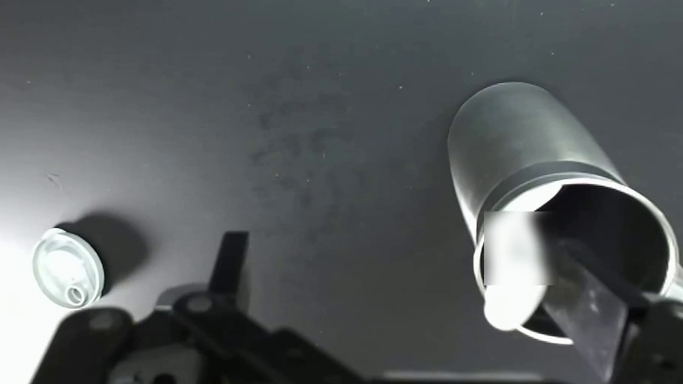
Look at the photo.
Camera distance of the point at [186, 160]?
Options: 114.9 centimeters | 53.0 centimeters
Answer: 53.0 centimeters
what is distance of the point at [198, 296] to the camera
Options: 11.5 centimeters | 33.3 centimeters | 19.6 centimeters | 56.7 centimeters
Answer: 11.5 centimeters
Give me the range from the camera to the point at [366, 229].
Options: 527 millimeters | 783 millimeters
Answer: 527 millimeters
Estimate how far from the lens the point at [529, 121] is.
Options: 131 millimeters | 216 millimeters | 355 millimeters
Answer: 355 millimeters
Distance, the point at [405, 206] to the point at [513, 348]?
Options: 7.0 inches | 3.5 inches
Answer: 7.0 inches
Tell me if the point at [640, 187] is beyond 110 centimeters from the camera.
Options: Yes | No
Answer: No
